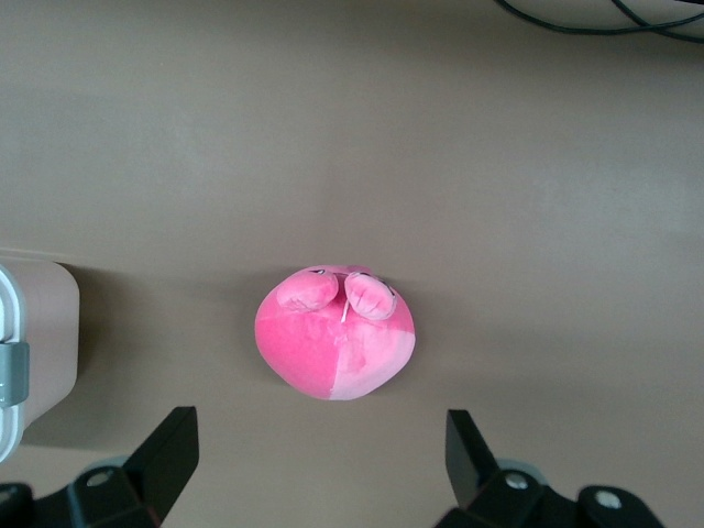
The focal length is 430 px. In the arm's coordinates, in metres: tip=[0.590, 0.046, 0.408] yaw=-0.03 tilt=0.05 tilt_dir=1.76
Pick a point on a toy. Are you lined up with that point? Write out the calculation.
Toy: at (333, 329)
Spot straight below the gripper: (344, 305)
Gap right in the picture ≈ -0.011 m
Gap up in the picture ≈ -0.024 m
Picture right, in the arm's axes = (cos(yaw), sin(yaw)) = (cos(-0.03), sin(-0.03)) = (1.000, -0.030)
Picture up, in the arm's axes = (-sin(yaw), cos(yaw)) = (0.030, 1.000)
Move = gap right × picture right + gap up × picture up = -0.011 × (1.000, -0.030) + (-0.024) × (0.030, 1.000) = (-0.012, -0.024) m
Goal = tip + move = (0.590, 0.046) + (-0.012, -0.024) = (0.578, 0.022) m
Distance to move = √((-0.012)² + (-0.024)²) = 0.027 m
Lined up (within 0.02 m)? 0.027 ≥ 0.02, so no
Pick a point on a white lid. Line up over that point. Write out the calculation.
White lid: at (11, 296)
Spot straight below the gripper: (344, 305)
Gap right in the picture ≈ -0.337 m
Gap up in the picture ≈ 0.016 m
Picture right, in the arm's axes = (cos(yaw), sin(yaw)) = (cos(-0.03), sin(-0.03)) = (1.000, -0.030)
Picture up, in the arm's axes = (-sin(yaw), cos(yaw)) = (0.030, 1.000)
Move = gap right × picture right + gap up × picture up = -0.337 × (1.000, -0.030) + 0.016 × (0.030, 1.000) = (-0.337, 0.026) m
Goal = tip + move = (0.590, 0.046) + (-0.337, 0.026) = (0.253, 0.072) m
Distance to move = √((-0.337)² + 0.026²) = 0.338 m
Lined up to begin with (within 0.02 m)? 0.338 ≥ 0.02, so no
